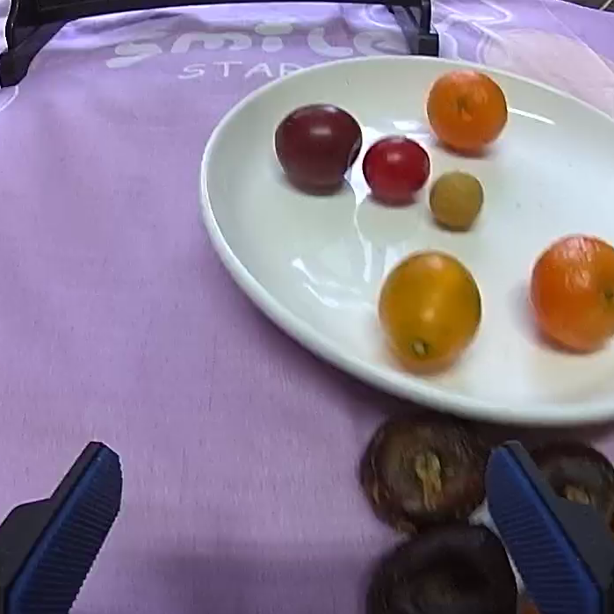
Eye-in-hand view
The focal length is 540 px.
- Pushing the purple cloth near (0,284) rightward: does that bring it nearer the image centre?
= yes
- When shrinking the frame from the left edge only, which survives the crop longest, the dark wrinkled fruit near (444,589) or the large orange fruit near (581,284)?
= the large orange fruit
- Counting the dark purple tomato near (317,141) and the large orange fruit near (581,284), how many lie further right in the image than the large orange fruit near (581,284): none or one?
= none
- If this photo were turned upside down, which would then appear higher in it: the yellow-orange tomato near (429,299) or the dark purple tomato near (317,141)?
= the yellow-orange tomato
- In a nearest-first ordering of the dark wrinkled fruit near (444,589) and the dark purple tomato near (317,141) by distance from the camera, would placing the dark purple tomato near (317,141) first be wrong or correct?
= wrong
